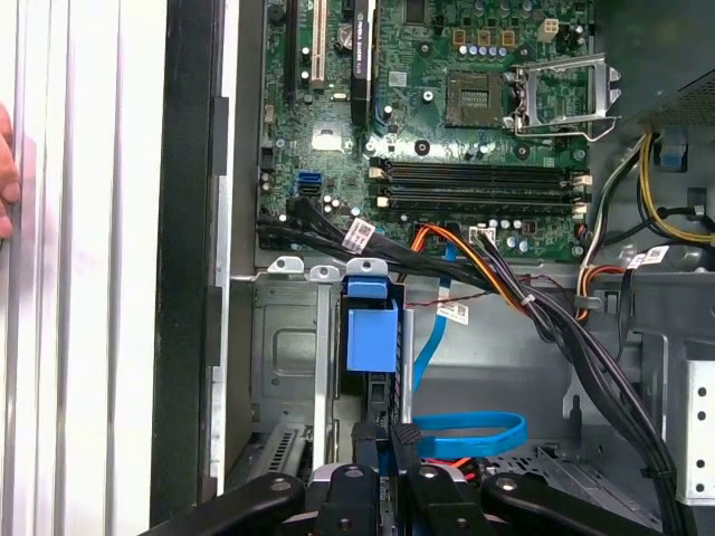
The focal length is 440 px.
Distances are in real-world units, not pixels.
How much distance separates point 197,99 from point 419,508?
6.36 inches

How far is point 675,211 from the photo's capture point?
1.121 feet

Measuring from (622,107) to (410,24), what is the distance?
0.164 metres

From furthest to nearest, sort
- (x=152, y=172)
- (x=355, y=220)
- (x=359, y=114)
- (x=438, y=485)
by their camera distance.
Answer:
(x=152, y=172)
(x=359, y=114)
(x=355, y=220)
(x=438, y=485)

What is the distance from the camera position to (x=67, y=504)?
345 mm

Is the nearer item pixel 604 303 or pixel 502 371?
pixel 604 303

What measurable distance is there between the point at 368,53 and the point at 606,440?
30.3 centimetres

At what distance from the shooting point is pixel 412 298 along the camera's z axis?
28.9 cm

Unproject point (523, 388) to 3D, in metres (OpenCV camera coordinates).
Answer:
(0.133, 0.090, 0.350)

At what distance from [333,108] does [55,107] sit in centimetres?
22.5

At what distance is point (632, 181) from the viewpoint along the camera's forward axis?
341 millimetres

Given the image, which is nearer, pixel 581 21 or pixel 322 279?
pixel 322 279

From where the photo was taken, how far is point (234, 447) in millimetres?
267

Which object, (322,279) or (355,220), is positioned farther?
(355,220)

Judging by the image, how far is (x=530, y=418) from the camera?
13.76 inches

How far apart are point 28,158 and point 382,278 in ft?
1.087

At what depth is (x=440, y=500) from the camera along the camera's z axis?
10.4 cm

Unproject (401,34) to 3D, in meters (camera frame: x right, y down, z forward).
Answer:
(0.035, -0.183, 0.335)

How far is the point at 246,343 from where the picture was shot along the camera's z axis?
0.318m

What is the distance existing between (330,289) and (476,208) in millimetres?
169

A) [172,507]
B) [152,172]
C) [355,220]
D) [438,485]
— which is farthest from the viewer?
[152,172]

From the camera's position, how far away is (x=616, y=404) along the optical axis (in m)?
0.224

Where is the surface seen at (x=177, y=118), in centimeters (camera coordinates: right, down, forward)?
(-7.0, -6.1, 17.2)
